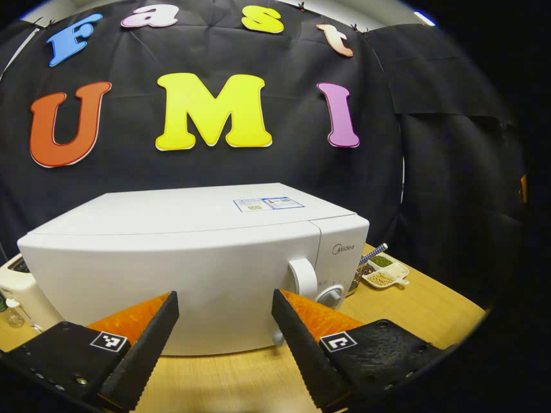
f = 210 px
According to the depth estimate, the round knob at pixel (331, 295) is 225mm from the camera.
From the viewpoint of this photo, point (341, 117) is 674mm away.
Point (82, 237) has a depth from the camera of 119mm.
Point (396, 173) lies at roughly 811mm from the camera.
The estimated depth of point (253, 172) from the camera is 587mm.
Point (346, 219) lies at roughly 217mm from the camera.
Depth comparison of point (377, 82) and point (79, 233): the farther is point (377, 82).
